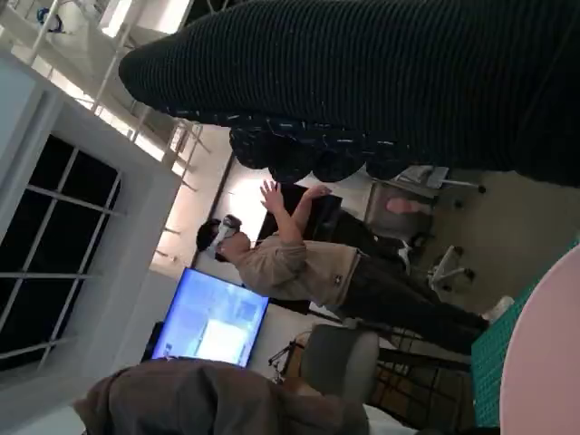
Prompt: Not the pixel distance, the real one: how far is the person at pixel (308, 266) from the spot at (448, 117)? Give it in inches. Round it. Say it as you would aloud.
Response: fifty-four inches

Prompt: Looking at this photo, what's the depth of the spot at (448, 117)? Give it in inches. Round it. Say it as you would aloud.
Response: three inches

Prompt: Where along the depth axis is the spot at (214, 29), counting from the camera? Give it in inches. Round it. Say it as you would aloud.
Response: three inches

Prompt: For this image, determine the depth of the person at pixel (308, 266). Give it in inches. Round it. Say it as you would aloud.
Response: fifty-six inches

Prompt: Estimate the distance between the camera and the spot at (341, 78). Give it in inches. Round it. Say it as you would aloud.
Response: three inches

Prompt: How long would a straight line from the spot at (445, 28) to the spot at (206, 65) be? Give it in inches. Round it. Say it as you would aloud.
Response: two inches

